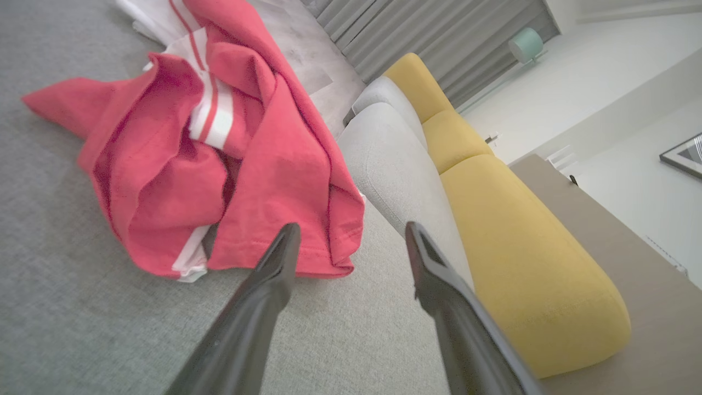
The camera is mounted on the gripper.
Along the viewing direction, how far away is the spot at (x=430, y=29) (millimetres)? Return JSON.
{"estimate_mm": 3014}

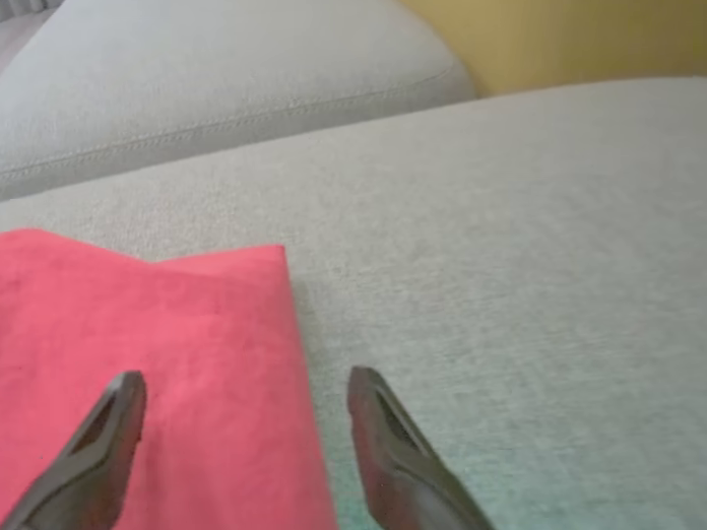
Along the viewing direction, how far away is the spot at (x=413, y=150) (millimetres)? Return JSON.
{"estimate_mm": 283}

